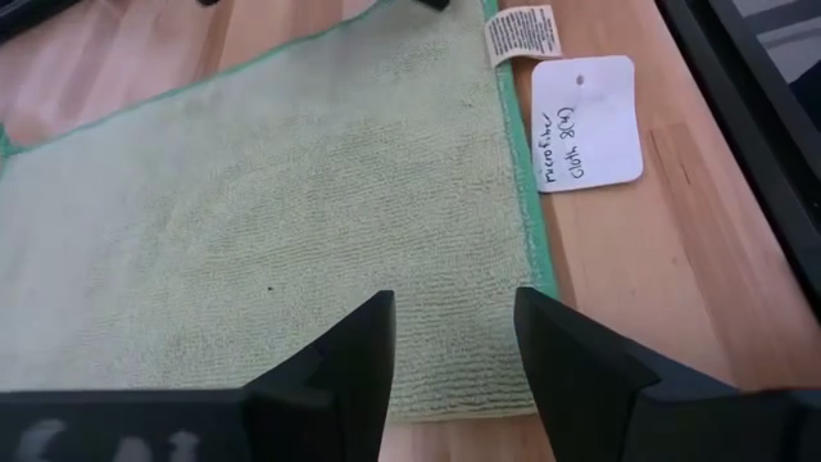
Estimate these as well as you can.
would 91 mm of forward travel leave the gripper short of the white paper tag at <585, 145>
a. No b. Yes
a
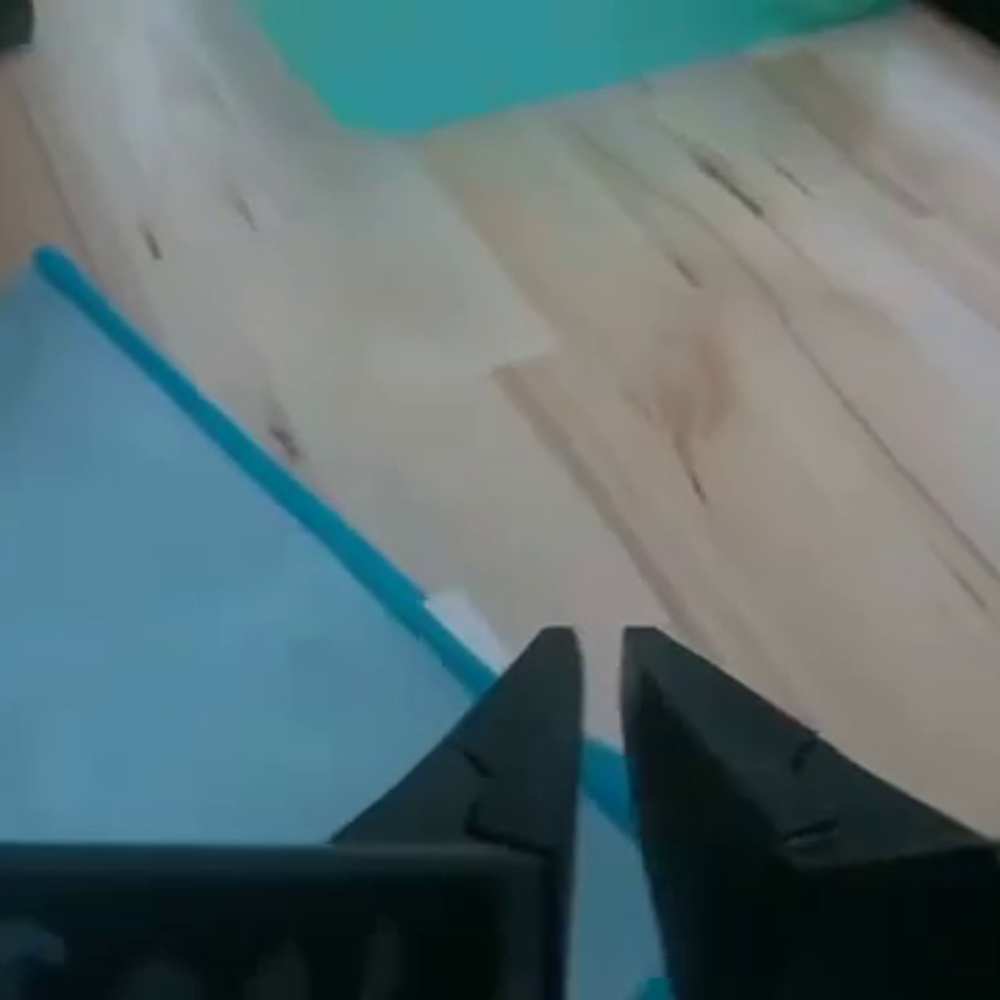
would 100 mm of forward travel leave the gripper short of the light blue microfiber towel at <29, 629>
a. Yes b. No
b
